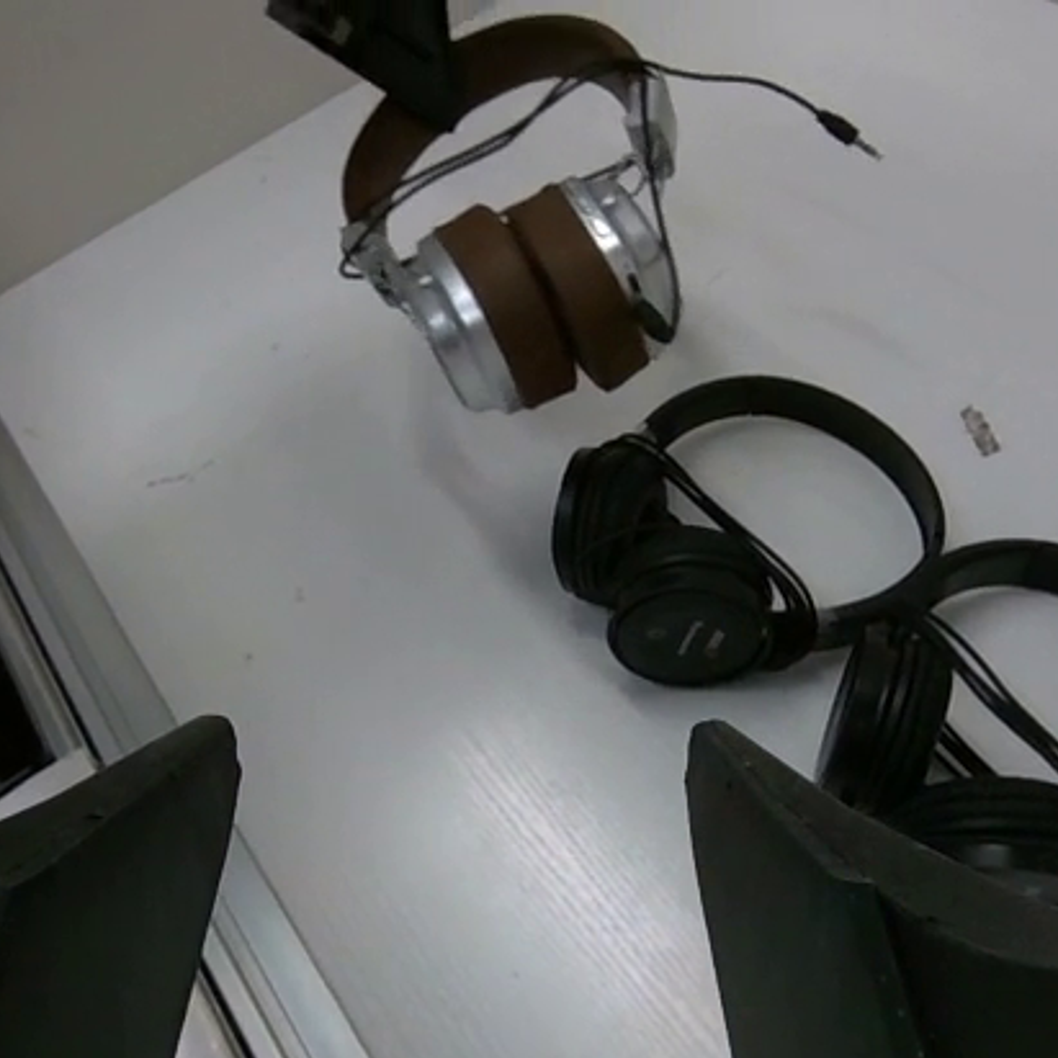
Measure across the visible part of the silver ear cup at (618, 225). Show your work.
Physical size ≈ 5.8 cm
Endpoints: (589, 179), (673, 312)
Size in the image = sqrt((673 - 589)^2 + (312 - 179)^2) = 157 px
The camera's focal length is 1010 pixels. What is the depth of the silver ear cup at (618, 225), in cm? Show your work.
Distance from the camera = focal length * physical size / size in the image = 1010 * 5.8 / 157 = 37.3 cm
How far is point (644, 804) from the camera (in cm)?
41.1
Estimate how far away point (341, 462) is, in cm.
55.0
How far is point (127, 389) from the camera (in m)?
0.622
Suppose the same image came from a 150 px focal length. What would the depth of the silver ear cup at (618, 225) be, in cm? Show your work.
Distance from the camera = focal length * physical size / size in the image = 150 * 5.8 / 157 = 5.5 cm
